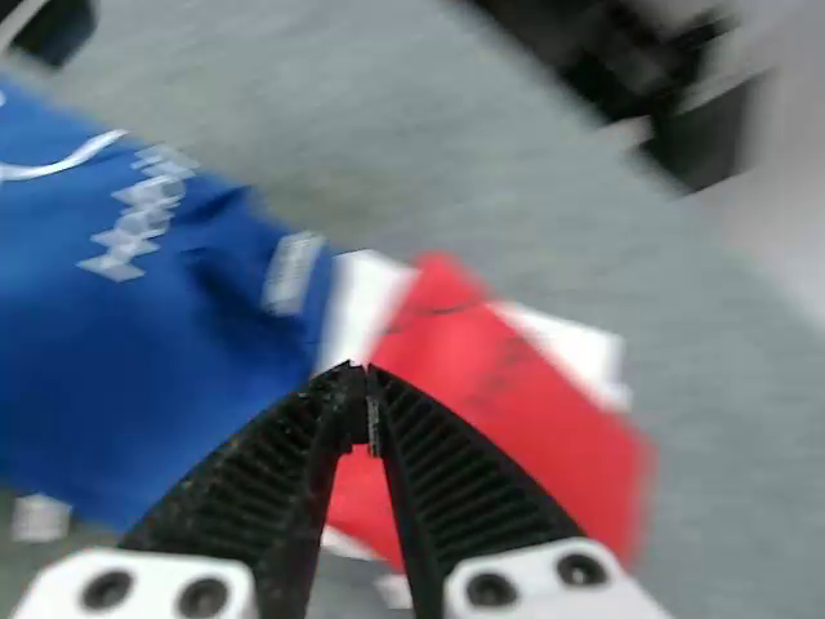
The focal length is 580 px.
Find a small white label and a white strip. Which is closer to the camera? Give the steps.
Small white label: at (41, 519), depth ~ 23.7 cm
White strip: at (84, 154), depth ~ 26.2 cm
Comparison: 23.7 < 26.2
Answer: small white label
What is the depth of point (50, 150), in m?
0.259
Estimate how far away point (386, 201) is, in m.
0.326
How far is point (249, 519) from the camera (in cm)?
8.7
